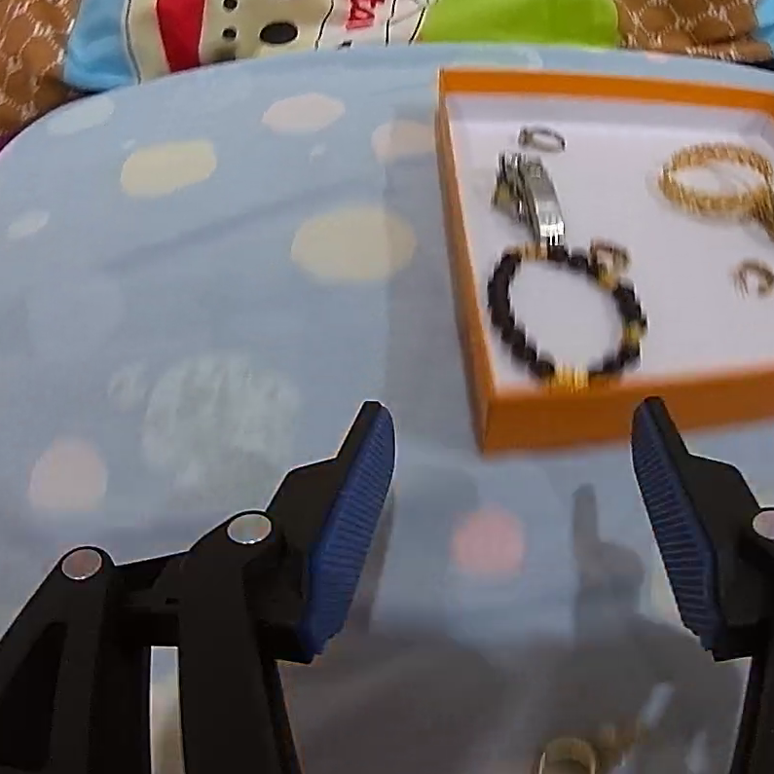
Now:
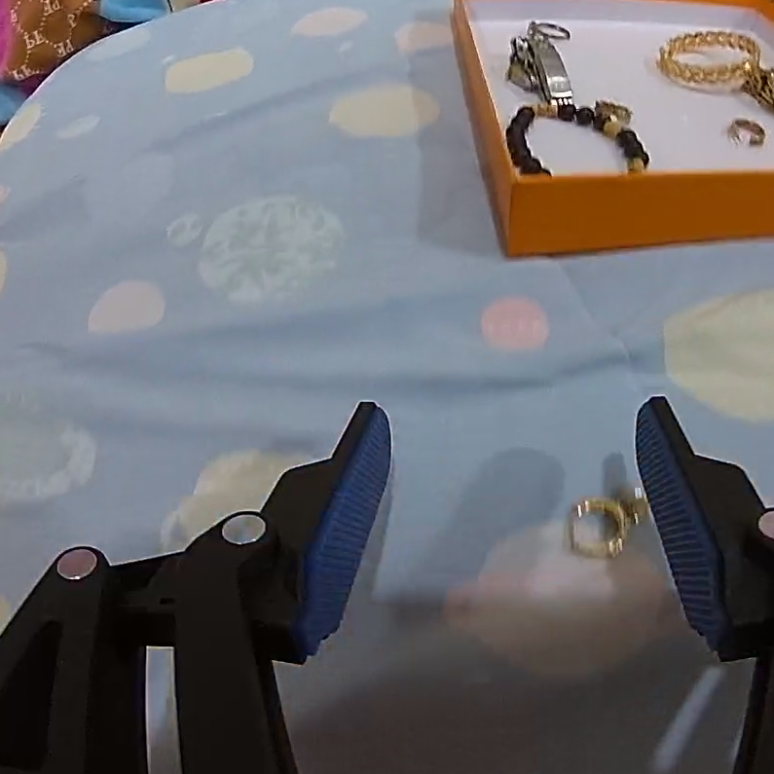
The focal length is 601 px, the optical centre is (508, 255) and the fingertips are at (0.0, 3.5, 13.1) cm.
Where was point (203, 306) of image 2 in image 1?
[147, 489]
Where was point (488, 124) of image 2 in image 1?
[465, 273]
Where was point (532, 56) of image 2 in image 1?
[521, 180]
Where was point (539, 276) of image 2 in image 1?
[517, 480]
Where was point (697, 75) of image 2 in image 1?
[703, 202]
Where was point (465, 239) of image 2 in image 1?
[435, 423]
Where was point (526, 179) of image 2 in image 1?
[504, 385]
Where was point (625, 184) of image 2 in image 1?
[616, 389]
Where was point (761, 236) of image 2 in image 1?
[765, 422]
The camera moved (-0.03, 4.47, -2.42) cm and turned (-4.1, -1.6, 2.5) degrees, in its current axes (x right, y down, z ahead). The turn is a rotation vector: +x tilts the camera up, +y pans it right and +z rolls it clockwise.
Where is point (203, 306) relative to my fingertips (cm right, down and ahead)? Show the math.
Same point in image 1: (147, 489)
Lens distortion: too large to triangulate
Depth by eye ~ 17.1 cm
Right of the camera ~ -9.6 cm
Down from the camera ~ 1.6 cm
Offset = (right, down, depth) - fingertips = (-9.6, 1.6, 17.1) - (0.0, 3.5, 13.1) = (-9.6, -1.9, 4.0) cm
Would the fingertips close on that exact spot? no
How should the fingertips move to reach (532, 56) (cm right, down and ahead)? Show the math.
Same point in image 1: (521, 180)
Lens distortion: too large to triangulate
Depth by eye ~ 27.2 cm
Right of the camera ~ 1.1 cm
Down from the camera ~ -9.3 cm
Offset = (right, down, depth) - fingertips = (1.1, -9.3, 27.2) - (0.0, 3.5, 13.1) = (1.1, -12.8, 14.1) cm
Would the fingertips close on that exact spot? no
